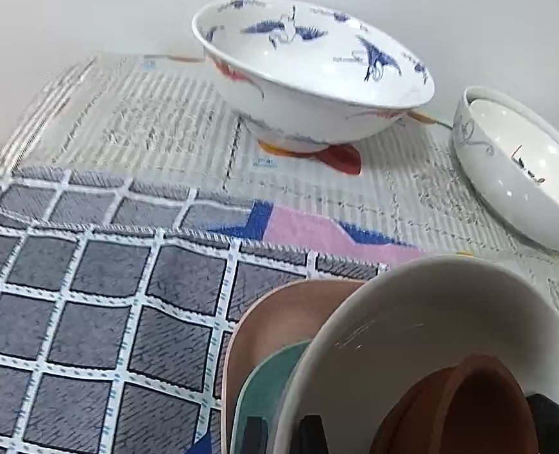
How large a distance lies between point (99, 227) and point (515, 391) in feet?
0.71

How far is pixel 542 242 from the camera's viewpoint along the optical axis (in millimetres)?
290

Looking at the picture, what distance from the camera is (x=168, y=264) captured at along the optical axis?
0.20 m

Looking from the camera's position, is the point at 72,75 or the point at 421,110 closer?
the point at 72,75

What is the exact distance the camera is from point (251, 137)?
309 mm

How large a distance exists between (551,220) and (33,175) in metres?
0.38

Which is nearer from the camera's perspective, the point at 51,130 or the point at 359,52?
the point at 51,130

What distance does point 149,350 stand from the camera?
0.16 metres

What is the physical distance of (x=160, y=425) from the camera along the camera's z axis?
14.5cm

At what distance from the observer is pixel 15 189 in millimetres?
219

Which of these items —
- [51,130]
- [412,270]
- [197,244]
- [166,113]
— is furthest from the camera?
[166,113]

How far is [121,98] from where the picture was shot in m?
0.31

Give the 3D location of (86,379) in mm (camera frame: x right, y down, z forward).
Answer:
(-85, 62, 149)

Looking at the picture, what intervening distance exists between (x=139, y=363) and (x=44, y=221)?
11.5 centimetres

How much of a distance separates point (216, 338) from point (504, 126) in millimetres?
381

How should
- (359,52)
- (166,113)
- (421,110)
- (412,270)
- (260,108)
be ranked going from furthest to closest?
(421,110) > (359,52) > (166,113) > (260,108) > (412,270)

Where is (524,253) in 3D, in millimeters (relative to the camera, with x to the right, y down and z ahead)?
(215, 11, 301)

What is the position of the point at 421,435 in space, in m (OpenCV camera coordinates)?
(0.034, 0.048, 0.079)

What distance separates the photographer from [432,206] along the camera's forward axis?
0.999 feet

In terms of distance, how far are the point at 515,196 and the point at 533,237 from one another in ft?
0.16

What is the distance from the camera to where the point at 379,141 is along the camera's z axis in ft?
1.15

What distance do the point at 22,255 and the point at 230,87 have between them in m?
0.16

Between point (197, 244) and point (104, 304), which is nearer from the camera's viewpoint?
point (104, 304)
